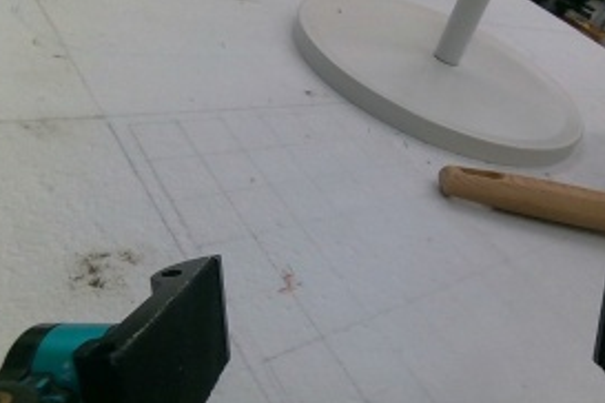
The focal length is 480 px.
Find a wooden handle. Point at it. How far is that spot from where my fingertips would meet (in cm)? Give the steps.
Where the fingertips would meet: at (406, 293), depth ≈ 11.4 cm
Wooden handle: at (532, 198), depth ≈ 23.1 cm
Forward = object depth − fingertip depth = 23.1 − 11.4 = 11.7 cm
Right of the fingertips ≈ 7.0 cm
Down from the fingertips ≈ -3.8 cm
Distance = √(forward² + right² + down²) = √(11.7² + 7.0² + (-3.8)²) = 14.2 cm
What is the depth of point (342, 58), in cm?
27.8
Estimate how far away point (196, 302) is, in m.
0.09
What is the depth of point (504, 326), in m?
0.18
